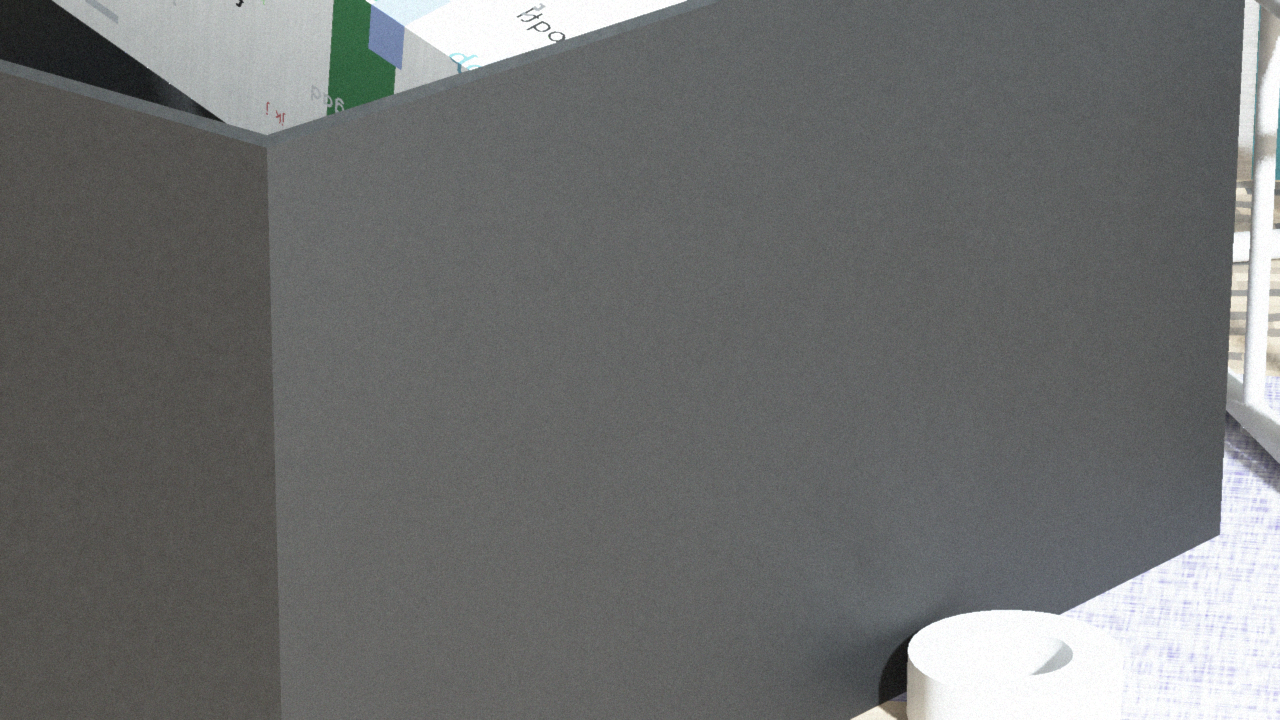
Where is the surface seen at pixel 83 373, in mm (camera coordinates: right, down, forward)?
(-136, 3, 1192)

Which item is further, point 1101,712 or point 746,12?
point 1101,712

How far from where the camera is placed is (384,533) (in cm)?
119.0

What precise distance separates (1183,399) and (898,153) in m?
0.179

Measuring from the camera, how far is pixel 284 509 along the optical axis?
1.160 meters

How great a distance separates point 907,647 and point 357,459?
249 millimetres

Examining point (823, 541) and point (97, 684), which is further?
point (823, 541)

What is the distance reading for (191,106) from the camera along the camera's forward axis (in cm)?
152.6

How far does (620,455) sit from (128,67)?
31.2 cm

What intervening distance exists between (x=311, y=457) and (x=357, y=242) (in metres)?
0.052

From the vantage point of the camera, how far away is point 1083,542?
1.429m

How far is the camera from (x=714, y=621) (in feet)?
4.267

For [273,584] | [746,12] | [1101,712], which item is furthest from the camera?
[1101,712]

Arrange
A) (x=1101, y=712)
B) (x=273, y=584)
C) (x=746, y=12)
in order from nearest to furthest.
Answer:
1. (x=273, y=584)
2. (x=746, y=12)
3. (x=1101, y=712)

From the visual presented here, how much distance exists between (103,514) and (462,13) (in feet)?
0.510

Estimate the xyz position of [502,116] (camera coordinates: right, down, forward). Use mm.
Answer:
(-33, -59, 1187)

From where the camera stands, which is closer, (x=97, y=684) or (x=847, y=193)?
(x=97, y=684)

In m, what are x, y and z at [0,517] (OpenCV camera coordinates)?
(-0.161, 0.040, 1.229)

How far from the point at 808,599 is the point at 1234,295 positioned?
15.89 inches

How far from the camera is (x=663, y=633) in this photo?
4.215 ft

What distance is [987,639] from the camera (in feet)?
4.495

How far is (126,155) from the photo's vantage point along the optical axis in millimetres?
1160

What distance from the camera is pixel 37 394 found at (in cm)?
120.6
